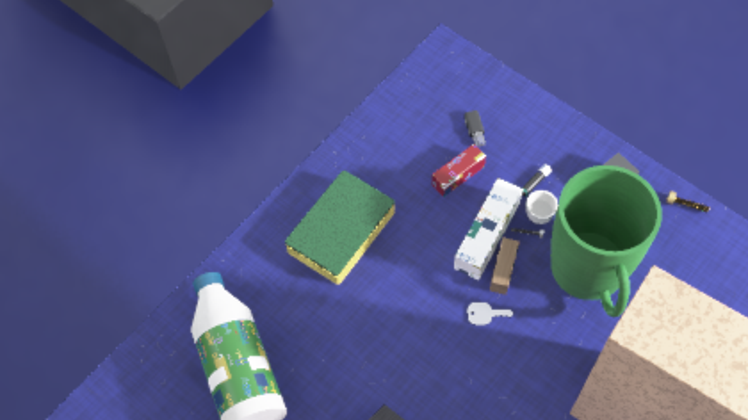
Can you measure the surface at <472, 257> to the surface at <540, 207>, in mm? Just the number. 113
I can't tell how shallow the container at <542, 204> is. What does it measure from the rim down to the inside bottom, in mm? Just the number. 16
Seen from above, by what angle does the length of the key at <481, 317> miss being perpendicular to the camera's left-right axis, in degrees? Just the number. 85
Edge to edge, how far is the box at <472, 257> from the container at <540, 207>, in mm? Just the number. 8
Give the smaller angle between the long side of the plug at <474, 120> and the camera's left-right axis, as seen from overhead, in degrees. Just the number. 78
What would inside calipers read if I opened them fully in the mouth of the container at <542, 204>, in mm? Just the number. 31
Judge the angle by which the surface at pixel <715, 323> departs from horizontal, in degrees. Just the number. 0
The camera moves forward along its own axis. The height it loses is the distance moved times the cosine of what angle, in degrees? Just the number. 28
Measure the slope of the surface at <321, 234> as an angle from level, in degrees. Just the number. 0
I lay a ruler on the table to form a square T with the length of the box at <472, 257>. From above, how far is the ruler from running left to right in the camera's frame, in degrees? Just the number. 32
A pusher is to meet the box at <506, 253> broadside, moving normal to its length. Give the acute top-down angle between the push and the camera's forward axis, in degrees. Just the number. 74
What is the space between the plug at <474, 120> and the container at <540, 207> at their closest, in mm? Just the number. 85
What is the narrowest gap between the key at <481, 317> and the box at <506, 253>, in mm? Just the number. 15
